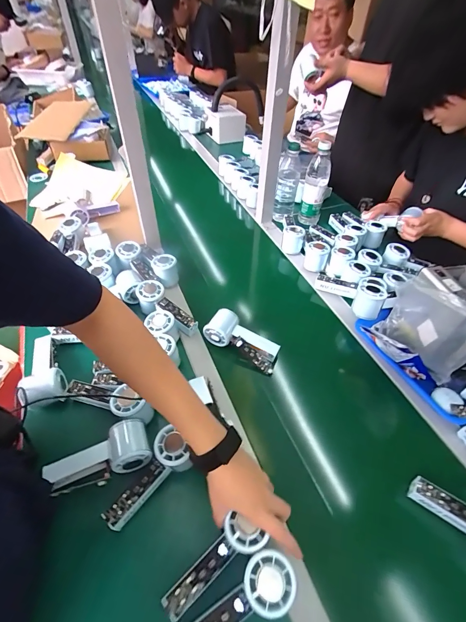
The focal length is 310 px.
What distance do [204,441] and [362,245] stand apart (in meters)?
0.695

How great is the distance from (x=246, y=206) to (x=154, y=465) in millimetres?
797

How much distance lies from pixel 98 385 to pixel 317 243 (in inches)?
23.06

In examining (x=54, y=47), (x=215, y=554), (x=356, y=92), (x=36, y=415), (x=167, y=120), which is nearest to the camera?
(x=215, y=554)

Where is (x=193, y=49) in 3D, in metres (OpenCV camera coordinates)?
(-0.222, -1.483, 1.770)

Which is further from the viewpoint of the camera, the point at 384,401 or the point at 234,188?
the point at 234,188

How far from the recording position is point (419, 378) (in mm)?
570

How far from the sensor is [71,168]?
1.092 meters

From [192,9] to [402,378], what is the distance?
6.760 feet

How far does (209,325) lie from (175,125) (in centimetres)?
128.1

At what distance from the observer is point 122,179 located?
112.7cm

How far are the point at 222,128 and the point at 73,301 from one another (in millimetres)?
1301

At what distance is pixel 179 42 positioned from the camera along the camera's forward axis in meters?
1.807

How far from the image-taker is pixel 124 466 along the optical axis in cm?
45.3

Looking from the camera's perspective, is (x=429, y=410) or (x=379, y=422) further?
(x=379, y=422)

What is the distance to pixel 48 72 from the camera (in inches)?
67.27

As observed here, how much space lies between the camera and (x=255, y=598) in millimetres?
343

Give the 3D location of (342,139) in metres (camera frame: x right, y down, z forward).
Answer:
(0.439, -0.689, 1.251)

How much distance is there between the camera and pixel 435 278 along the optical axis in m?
0.569

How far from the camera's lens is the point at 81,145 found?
108.9cm

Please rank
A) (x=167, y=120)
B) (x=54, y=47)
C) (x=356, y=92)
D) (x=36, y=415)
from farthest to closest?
1. (x=54, y=47)
2. (x=167, y=120)
3. (x=356, y=92)
4. (x=36, y=415)

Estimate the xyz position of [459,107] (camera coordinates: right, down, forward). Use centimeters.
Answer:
(50.7, -45.7, 69.8)

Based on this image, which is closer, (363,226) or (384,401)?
(384,401)
